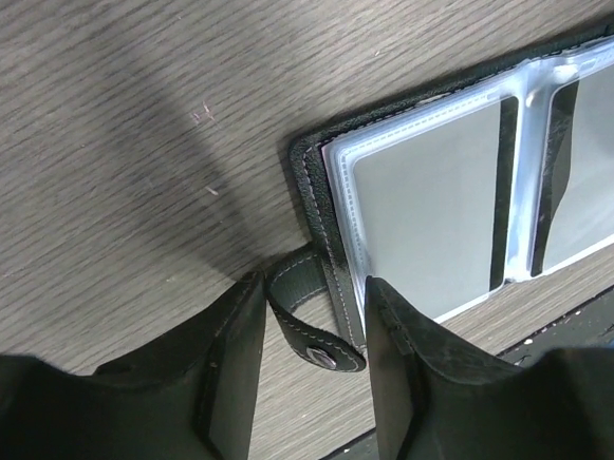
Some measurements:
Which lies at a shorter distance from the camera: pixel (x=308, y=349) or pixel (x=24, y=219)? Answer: That's pixel (x=24, y=219).
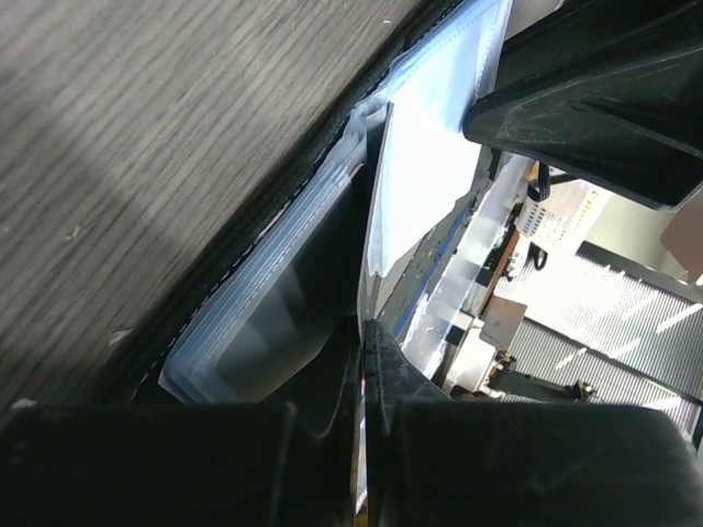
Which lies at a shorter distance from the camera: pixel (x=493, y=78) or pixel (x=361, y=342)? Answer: That's pixel (x=361, y=342).
